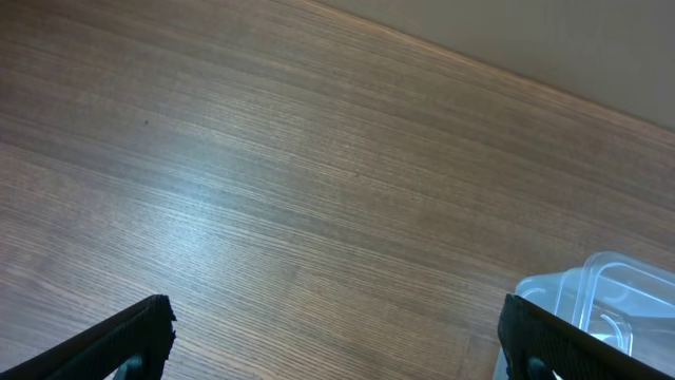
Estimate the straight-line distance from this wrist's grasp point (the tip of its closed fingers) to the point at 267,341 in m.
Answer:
0.224

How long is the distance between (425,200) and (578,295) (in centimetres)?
14.7

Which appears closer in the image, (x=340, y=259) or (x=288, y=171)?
(x=340, y=259)

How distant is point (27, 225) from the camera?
0.998 ft

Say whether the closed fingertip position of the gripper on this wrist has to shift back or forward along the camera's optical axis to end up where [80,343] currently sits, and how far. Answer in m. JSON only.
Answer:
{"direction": "back", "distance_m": 0.030}

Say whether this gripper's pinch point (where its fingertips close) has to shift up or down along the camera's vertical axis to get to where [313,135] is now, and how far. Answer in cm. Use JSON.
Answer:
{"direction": "up", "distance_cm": 9.0}

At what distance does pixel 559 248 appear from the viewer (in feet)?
1.088

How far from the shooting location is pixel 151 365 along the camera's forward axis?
0.085 m

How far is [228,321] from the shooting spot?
0.959 feet

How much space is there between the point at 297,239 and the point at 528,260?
0.221 metres

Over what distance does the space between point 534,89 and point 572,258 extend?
0.615 ft

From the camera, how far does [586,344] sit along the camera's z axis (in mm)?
65

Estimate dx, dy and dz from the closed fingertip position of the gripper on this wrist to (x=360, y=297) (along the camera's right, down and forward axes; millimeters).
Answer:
(20, 61, 211)

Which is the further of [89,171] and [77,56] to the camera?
[77,56]

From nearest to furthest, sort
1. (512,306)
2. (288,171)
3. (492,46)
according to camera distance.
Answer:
(512,306)
(288,171)
(492,46)

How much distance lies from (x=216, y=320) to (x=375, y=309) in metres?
0.138

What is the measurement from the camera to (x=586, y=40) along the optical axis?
311 mm

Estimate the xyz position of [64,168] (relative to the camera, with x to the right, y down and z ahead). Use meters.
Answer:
(-0.260, -0.022, 0.321)

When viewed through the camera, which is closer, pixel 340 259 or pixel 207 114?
pixel 340 259

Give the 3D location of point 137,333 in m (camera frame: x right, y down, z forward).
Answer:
(-0.047, 0.033, 0.079)

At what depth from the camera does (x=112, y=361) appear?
0.233 ft

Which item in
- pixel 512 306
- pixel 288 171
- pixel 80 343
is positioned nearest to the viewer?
pixel 80 343

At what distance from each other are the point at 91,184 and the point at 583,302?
41.5 centimetres

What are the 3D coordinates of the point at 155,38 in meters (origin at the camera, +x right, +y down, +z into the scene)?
(-0.199, -0.166, 0.369)

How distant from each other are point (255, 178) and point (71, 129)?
190 millimetres

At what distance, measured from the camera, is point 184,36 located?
0.372 meters

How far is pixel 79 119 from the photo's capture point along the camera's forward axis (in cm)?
33.6
